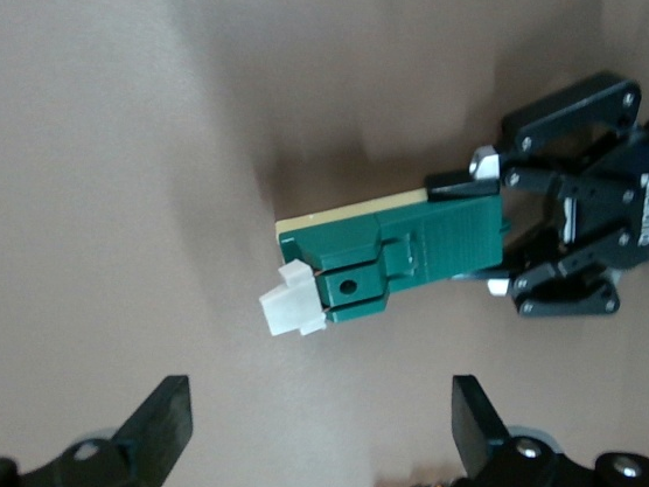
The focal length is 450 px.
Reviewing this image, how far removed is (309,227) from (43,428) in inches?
8.61

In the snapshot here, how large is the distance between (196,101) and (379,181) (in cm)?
10.1

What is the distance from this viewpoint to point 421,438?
34.1cm

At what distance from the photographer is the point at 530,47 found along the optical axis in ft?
0.725

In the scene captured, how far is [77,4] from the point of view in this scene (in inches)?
7.62

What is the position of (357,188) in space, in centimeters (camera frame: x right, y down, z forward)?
(1.8, -3.0, 24.5)

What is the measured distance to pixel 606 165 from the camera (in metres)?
0.214

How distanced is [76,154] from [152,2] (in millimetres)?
80

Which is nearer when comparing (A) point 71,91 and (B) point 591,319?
(A) point 71,91

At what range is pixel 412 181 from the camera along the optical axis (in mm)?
246

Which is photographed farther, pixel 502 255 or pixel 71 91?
pixel 502 255

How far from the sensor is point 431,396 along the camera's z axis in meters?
0.322

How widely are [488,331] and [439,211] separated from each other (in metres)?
0.119

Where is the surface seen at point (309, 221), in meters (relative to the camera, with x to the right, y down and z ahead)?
(-0.007, -0.012, 0.239)

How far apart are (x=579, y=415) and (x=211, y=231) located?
31.9 cm

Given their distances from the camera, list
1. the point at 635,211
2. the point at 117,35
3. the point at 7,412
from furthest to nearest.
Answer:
the point at 7,412 > the point at 635,211 > the point at 117,35

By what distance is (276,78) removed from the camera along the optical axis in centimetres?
21.5

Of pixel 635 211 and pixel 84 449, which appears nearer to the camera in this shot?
pixel 84 449

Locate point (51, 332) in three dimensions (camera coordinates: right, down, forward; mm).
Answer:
(-154, 50, 263)

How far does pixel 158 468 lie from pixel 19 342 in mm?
182

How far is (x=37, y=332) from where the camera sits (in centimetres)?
26.2

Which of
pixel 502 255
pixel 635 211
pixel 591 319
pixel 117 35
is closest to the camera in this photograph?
pixel 117 35

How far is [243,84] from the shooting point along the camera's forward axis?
0.704ft
